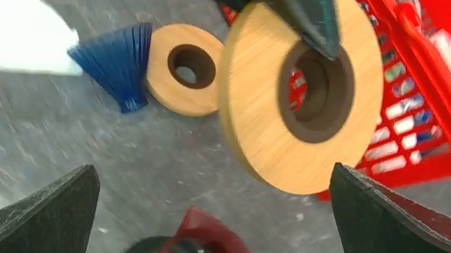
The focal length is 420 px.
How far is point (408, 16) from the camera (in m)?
0.328
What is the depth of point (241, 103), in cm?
20.6
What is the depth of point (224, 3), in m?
0.228
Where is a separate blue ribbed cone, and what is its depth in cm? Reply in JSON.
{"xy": [111, 57], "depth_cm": 42.3}
